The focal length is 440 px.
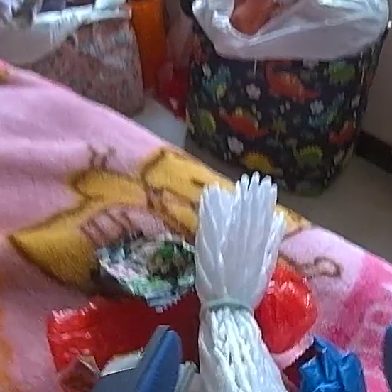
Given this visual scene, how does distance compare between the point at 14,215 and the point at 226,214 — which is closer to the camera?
the point at 226,214

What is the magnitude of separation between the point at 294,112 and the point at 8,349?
96.5cm

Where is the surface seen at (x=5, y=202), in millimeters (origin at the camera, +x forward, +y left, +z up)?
(301, 141, -3)

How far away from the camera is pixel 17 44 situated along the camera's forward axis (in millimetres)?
1055

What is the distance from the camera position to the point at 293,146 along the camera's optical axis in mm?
1130

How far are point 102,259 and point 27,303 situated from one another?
5.3cm

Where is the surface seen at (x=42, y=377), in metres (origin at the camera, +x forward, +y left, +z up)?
(0.205, 0.084, -0.092)

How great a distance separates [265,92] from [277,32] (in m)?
0.16

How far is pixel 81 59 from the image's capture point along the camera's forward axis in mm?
1180

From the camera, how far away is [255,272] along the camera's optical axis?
20.1 cm

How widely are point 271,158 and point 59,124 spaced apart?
0.85m

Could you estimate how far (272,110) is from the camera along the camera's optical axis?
1.09 m

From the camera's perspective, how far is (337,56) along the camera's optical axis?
959 millimetres

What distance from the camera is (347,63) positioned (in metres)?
0.98

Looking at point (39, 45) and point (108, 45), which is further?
point (108, 45)

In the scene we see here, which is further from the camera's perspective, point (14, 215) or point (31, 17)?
point (31, 17)

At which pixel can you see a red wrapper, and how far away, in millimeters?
(291, 298), 221 millimeters

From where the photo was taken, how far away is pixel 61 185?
322mm
